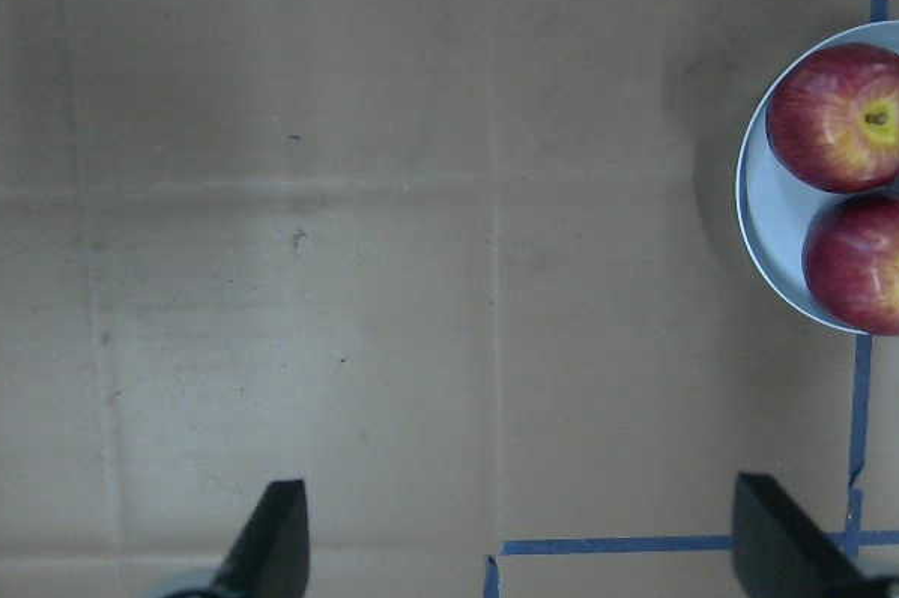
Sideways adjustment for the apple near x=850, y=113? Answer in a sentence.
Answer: The lateral move that lines the hand up with the apple near x=850, y=113 is 0.180 meters right.
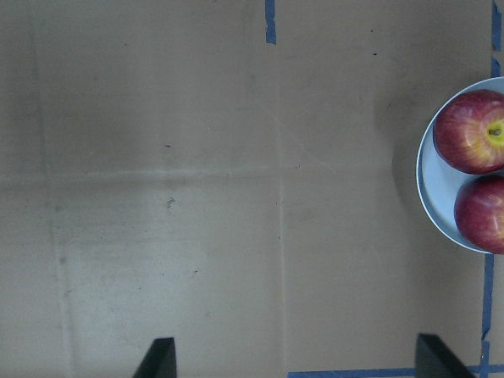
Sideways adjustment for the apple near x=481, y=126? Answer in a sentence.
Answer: The lateral move that lines the hand up with the apple near x=481, y=126 is 0.180 meters right.
